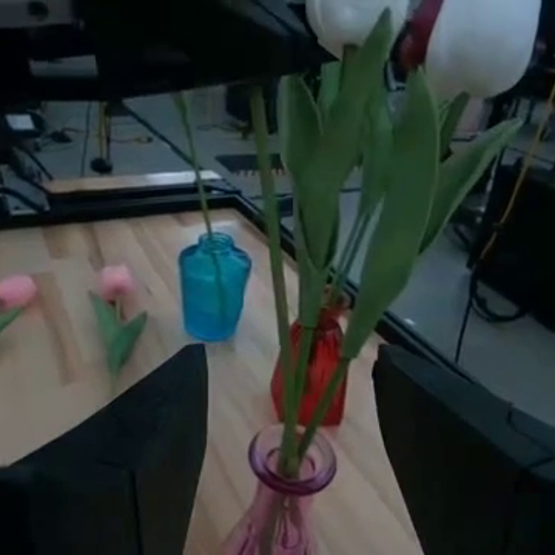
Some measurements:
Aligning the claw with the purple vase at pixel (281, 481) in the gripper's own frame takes 2 millimetres right and 84 millimetres down.
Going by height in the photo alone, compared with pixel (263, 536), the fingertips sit higher.
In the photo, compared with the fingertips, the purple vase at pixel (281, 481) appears lower.
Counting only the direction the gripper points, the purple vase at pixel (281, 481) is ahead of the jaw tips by 55 millimetres.
